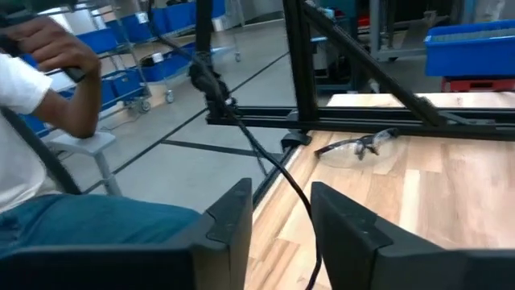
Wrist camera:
1. Current distance from fingertips to the black matt metal frame rail in meters? Answer in JSON.
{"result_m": 0.423}
